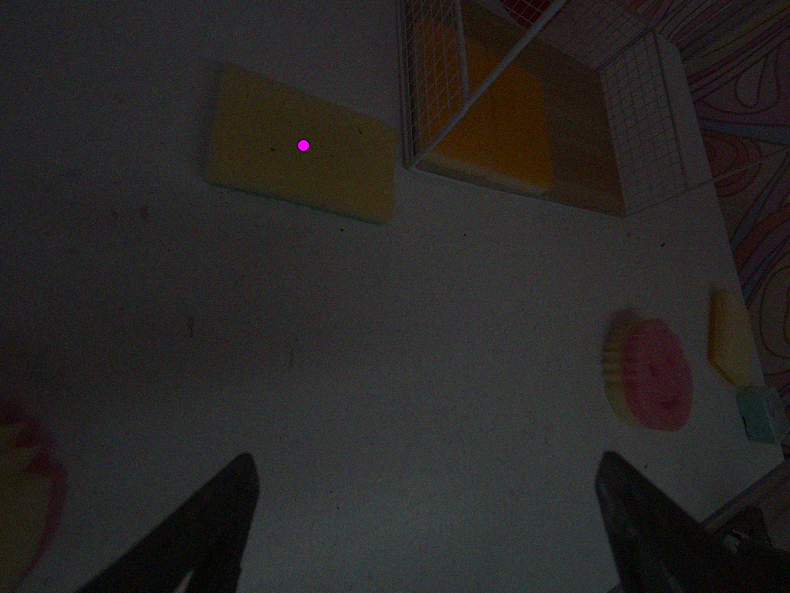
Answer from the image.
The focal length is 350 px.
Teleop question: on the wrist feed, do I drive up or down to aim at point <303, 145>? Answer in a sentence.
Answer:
To aim directly at point <303, 145>, the end effector must shift, in its own camera frame, up.
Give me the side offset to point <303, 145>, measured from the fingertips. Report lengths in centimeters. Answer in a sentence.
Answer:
The sideways correction needed to align the end effector with point <303, 145> is 7.7 cm left.
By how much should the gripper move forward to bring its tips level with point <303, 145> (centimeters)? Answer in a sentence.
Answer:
The axial distance from the jaws to point <303, 145> is 17.7 cm.
